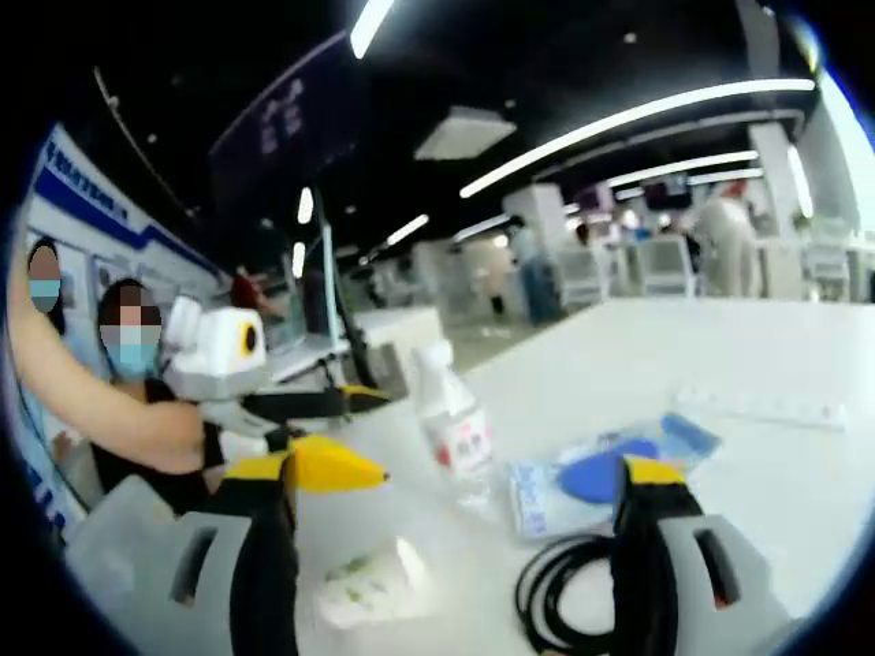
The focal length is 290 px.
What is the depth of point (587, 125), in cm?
288.3
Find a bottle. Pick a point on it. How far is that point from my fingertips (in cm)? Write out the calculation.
Where the fingertips would meet: pixel (476, 451), depth: about 12.8 cm
Bottle: pixel (454, 422), depth: about 23.2 cm
Forward = object depth - fingertip depth = 23.2 - 12.8 = 10.4 cm
Right of the fingertips: about -0.9 cm
Down from the fingertips: about 1.9 cm
Total distance = sqrt(forward^2 + right^2 + down^2) = sqrt(10.4^2 + (-0.9)^2 + 1.9^2) = 10.6 cm
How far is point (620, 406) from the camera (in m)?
0.35
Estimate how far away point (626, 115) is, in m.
2.43
